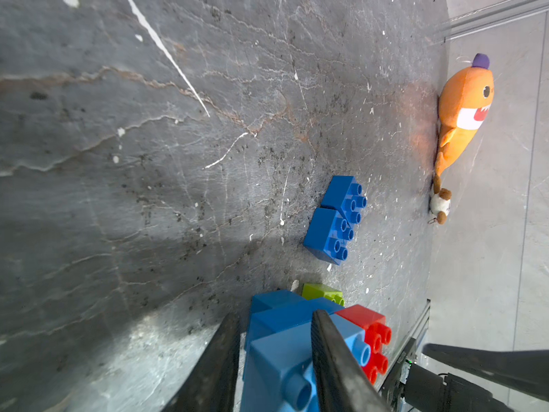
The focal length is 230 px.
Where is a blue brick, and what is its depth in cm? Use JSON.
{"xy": [343, 199], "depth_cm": 18.1}
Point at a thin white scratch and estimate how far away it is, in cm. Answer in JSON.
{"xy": [158, 42], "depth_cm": 9.3}
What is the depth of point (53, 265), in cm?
7.5
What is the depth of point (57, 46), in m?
0.072
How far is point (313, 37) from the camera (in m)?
0.167
